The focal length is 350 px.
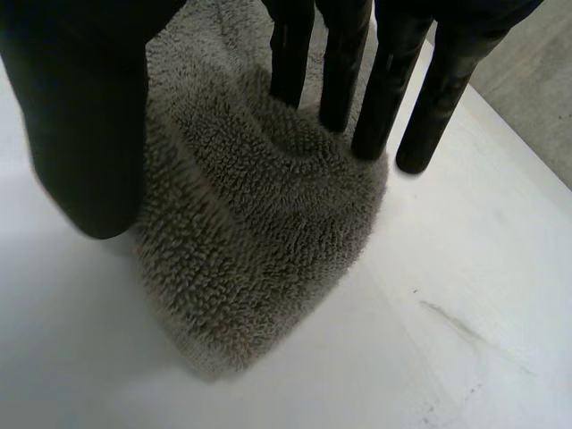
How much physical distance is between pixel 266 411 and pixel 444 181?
235 mm

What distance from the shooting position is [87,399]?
86 mm

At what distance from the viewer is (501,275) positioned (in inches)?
9.36

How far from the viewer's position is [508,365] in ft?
0.60

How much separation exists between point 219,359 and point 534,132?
645 millimetres

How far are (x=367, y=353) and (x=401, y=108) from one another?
0.840 feet

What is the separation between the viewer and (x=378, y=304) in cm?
16.0

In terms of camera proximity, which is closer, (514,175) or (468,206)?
(468,206)

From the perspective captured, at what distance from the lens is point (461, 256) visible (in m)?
0.23

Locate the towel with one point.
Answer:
(260, 269)

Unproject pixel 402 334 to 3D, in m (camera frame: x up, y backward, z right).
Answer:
(-0.055, -0.157, 0.054)

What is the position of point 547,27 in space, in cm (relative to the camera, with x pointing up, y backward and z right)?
(28.1, -53.1, 40.2)

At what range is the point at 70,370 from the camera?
8.8 cm

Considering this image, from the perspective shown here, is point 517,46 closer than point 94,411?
No

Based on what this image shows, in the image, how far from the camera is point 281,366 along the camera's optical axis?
11.8cm

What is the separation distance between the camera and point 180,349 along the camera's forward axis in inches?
4.12

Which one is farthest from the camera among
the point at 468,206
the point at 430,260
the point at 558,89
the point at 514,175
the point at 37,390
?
the point at 558,89
